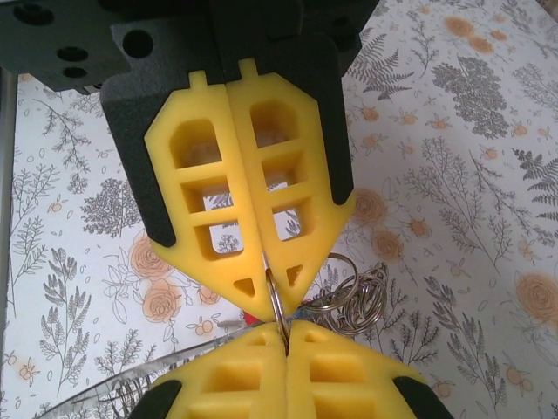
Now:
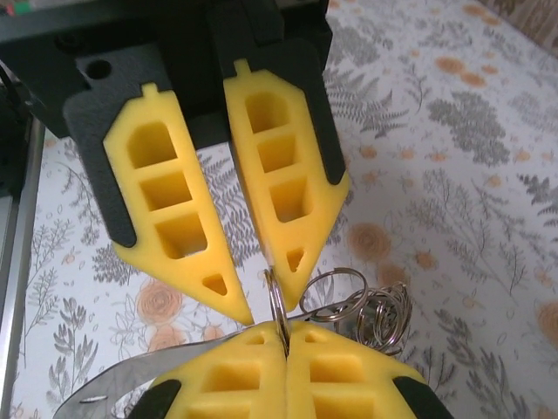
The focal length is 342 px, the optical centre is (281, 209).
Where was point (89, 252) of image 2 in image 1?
[77, 201]
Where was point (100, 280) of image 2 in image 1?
[90, 231]
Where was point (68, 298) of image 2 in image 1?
[57, 249]
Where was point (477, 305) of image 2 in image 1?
[463, 274]
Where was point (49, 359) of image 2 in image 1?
[40, 309]
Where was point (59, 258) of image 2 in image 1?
[45, 206]
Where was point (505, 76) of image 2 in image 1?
[512, 44]
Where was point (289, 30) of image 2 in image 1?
moved
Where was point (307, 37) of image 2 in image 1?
moved
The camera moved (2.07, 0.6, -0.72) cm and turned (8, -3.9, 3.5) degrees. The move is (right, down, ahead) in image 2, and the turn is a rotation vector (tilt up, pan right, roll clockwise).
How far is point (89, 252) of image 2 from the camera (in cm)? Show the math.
Match in image 1: (77, 201)
Lens distortion: small
Without the rotation = (77, 201) rotated by (-8, 3.9, -3.5) degrees = (107, 260)
Disparity in x = 107 - 89 = 18 px
Pixels from centre = 107 - 281 = -174 px
Depth = (focal length · move right - pixels from centre · move ahead) / disparity = (342 · 2.07 - (-174) · (-0.72)) / 18 = (707.94 - 125.28) / 18 = 582.66 / 18 = 32.4 cm
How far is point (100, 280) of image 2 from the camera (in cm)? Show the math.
Match in image 1: (90, 231)
Lens distortion: small
Without the rotation = (90, 231) rotated by (-8, 3.9, -3.5) degrees = (119, 289)
Disparity in x = 119 - 100 = 19 px
Pixels from centre = 119 - 281 = -162 px
Depth = (focal length · move right - pixels from centre · move ahead) / disparity = (342 · 2.07 - (-162) · (-0.72)) / 19 = (707.94 - 116.64) / 19 = 591.3 / 19 = 31.1 cm
